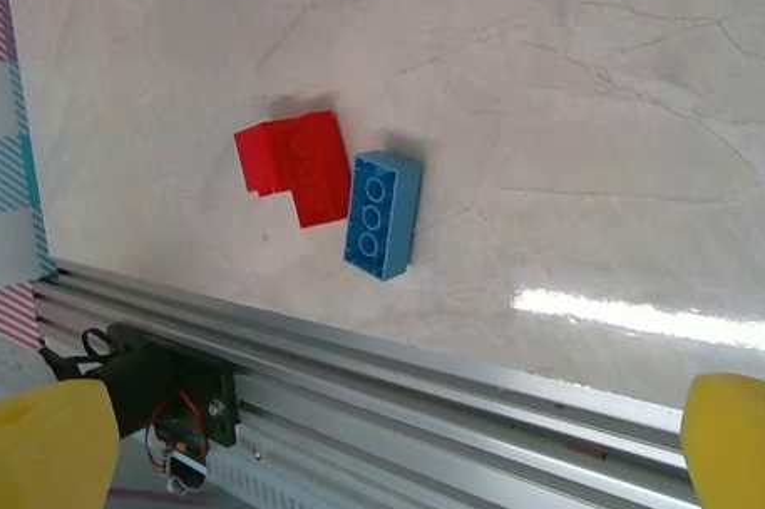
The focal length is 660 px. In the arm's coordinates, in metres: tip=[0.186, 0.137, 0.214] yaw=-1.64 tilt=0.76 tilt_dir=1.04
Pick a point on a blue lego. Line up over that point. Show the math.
Blue lego: pixel (387, 178)
Going straight down, the gripper lands at: (748, 191)
Gap right in the picture ~ -0.168 m
Gap up in the picture ~ -0.010 m
Picture right, in the arm's axes = (cos(yaw), sin(yaw)) = (cos(-1.64), sin(-1.64)) = (-0.069, -0.998)
Picture up, in the arm's axes = (-sin(yaw), cos(yaw)) = (0.998, -0.069)
Move = gap right * picture right + gap up * picture up = -0.168 * (-0.069, -0.998) + (-0.010) * (0.998, -0.069) = (0.002, 0.168) m
Target = tip + move = (0.186, 0.137) + (0.002, 0.168) = (0.188, 0.305) m
Length of the move = sqrt(0.002**2 + 0.168**2) = 0.168 m
Lined up before the move (within 0.02 m)? 0.168 >= 0.02, so no
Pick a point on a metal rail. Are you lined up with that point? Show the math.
Metal rail: pixel (472, 461)
Going straight down, the gripper lands at: (748, 191)
Gap right in the picture ~ -0.129 m
Gap up in the picture ~ -0.168 m
Picture right, in the arm's axes = (cos(yaw), sin(yaw)) = (cos(-1.64), sin(-1.64)) = (-0.069, -0.998)
Picture up, in the arm's axes = (-sin(yaw), cos(yaw)) = (0.998, -0.069)
Move = gap right * picture right + gap up * picture up = -0.129 * (-0.069, -0.998) + (-0.168) * (0.998, -0.069) = (-0.159, 0.140) m
Target = tip + move = (0.186, 0.137) + (-0.159, 0.140) = (0.027, 0.277) m
Length of the move = sqrt((-0.159)**2 + 0.140**2) = 0.212 m
Lined up (within 0.02 m)? 0.212 >= 0.02, so no
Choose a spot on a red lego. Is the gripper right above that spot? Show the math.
Red lego: pixel (295, 156)
Going straight down, the gripper lands at: (748, 191)
Gap right in the picture ~ -0.236 m
Gap up in the picture ~ -0.003 m
Picture right, in the arm's axes = (cos(yaw), sin(yaw)) = (cos(-1.64), sin(-1.64)) = (-0.069, -0.998)
Picture up, in the arm's axes = (-sin(yaw), cos(yaw)) = (0.998, -0.069)
Move = gap right * picture right + gap up * picture up = -0.236 * (-0.069, -0.998) + (-0.003) * (0.998, -0.069) = (0.013, 0.236) m
Target = tip + move = (0.186, 0.137) + (0.013, 0.236) = (0.199, 0.373) m
Length of the move = sqrt(0.013**2 + 0.236**2) = 0.236 m
Lined up (within 0.02 m)? 0.236 >= 0.02, so no
